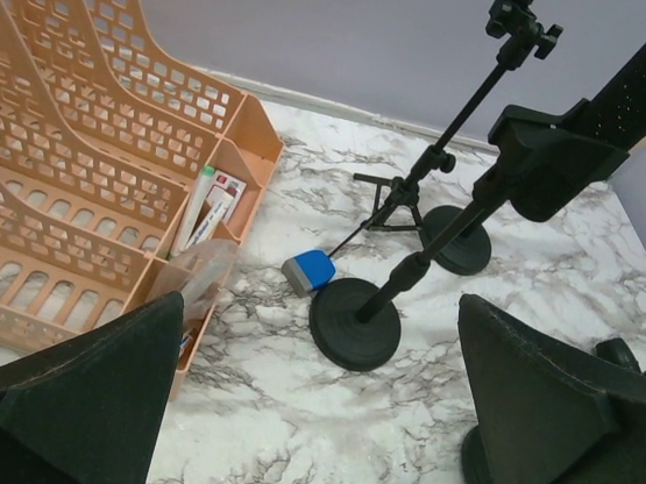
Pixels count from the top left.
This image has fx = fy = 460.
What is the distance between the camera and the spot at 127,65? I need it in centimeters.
53.6 cm

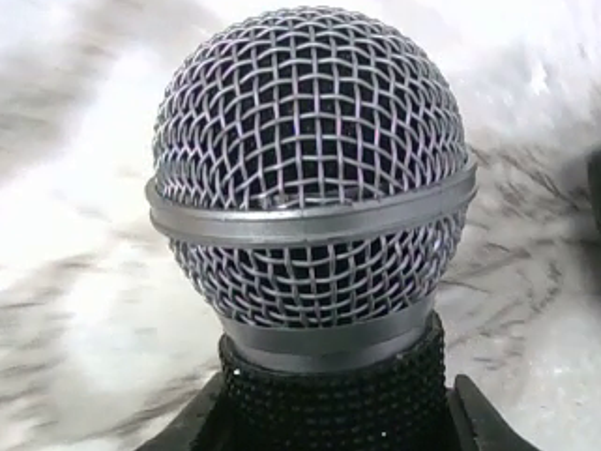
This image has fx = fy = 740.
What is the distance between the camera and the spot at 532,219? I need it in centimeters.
20.1 cm

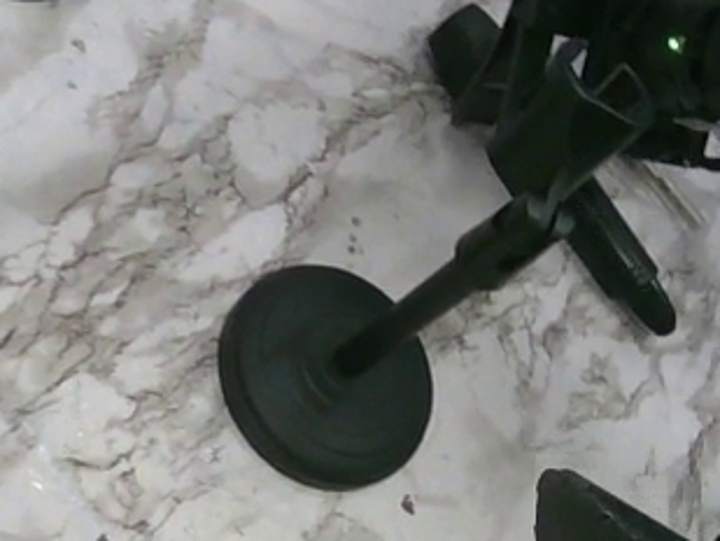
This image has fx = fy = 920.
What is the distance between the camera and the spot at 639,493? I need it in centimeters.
52.9 cm

